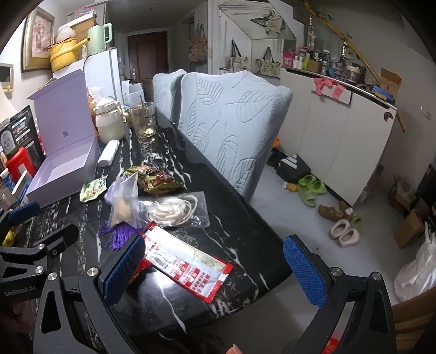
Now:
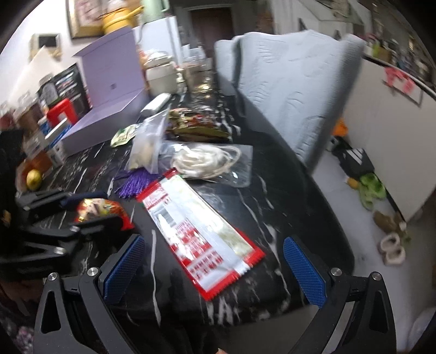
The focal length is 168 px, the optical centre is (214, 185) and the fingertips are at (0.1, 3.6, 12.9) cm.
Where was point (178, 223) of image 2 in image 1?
[172, 261]
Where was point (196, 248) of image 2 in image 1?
[191, 274]
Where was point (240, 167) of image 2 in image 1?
[199, 211]
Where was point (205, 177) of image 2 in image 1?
[177, 224]
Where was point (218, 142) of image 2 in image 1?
[177, 192]
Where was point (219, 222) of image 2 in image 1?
[199, 253]
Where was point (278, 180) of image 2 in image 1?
[228, 215]
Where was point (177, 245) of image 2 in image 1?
[177, 275]
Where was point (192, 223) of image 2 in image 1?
[182, 258]
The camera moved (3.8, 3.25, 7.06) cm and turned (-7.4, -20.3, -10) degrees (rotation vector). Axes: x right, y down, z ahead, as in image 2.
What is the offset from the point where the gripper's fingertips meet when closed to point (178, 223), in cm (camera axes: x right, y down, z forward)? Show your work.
Same point in image 1: (172, 261)
Lens distortion: too large to triangulate
Depth ≈ 14.6 cm
Right of the camera = (x - centre x) * depth / focal length = (178 - 214) * 14.6 / 168 = -3.1 cm
Down from the camera = (y - centre y) * depth / focal length = (223 - 185) * 14.6 / 168 = 3.3 cm
From the fingertips = (right, down, depth) - fingertips = (-3.1, 3.3, 14.6) - (0.1, 3.6, 12.9) = (-3.2, -0.3, 1.7) cm
Would the fingertips close on that exact spot? no
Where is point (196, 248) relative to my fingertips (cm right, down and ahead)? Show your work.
Same point in image 1: (191, 274)
Lens distortion: too large to triangulate
Depth ≈ 12.9 cm
Right of the camera ≈ -1.5 cm
Down from the camera ≈ 5.1 cm
From the fingertips = (right, down, depth) - fingertips = (-1.5, 5.1, 12.9) - (0.1, 3.6, 12.9) = (-1.6, 1.5, 0.0) cm
Would the fingertips close on that exact spot? maybe
